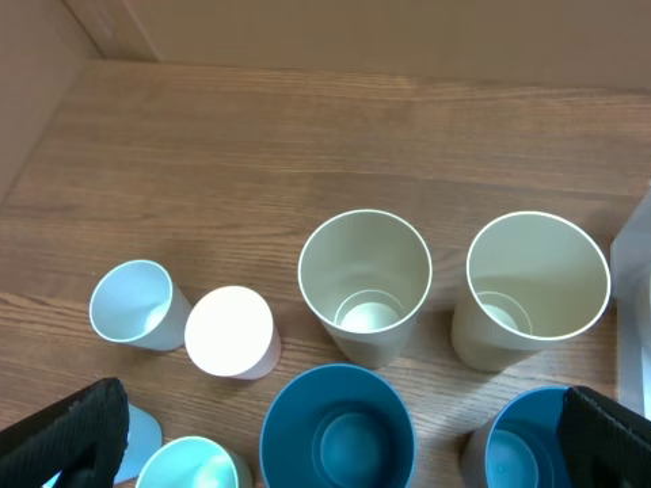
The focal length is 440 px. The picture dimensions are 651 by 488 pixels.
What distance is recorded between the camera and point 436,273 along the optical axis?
46.3 cm

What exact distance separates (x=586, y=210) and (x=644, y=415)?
21.4 cm

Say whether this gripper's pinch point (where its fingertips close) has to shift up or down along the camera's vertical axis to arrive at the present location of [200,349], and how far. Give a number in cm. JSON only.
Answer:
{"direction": "down", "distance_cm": 5.4}

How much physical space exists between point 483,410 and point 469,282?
0.180m

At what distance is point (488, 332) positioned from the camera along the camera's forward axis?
299 millimetres

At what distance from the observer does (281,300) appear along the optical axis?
1.551 ft

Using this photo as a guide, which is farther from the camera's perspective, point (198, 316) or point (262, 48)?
point (262, 48)

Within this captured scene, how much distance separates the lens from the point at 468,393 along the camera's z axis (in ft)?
1.331

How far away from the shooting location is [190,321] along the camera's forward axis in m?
0.385

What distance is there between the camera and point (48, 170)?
1.971 feet

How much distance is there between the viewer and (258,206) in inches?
20.87

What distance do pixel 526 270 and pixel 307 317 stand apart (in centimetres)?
22.0

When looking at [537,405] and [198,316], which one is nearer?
[537,405]

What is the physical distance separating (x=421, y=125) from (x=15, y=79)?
52.3 centimetres

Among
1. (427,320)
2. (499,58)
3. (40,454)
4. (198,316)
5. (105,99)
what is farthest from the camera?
(105,99)

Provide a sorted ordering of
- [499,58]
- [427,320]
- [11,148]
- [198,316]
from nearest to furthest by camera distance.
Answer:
[198,316] → [427,320] → [499,58] → [11,148]

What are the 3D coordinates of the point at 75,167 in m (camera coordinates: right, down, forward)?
(-0.330, -0.101, 0.597)

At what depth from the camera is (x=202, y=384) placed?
1.456ft

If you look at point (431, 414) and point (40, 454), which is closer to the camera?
point (40, 454)

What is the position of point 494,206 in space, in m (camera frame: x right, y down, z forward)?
(0.191, -0.042, 0.489)

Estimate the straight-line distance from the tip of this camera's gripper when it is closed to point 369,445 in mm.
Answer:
325

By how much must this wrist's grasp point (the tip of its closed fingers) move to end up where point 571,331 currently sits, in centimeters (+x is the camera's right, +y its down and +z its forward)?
(15.9, 2.4, 18.6)

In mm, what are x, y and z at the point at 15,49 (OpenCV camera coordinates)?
(-392, -247, 576)

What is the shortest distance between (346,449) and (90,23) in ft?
2.148

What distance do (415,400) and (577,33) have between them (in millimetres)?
445

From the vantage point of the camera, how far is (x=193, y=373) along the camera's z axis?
1.477ft

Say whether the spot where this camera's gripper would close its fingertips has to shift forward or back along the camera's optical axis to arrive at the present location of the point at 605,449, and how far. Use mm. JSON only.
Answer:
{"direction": "back", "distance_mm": 18}
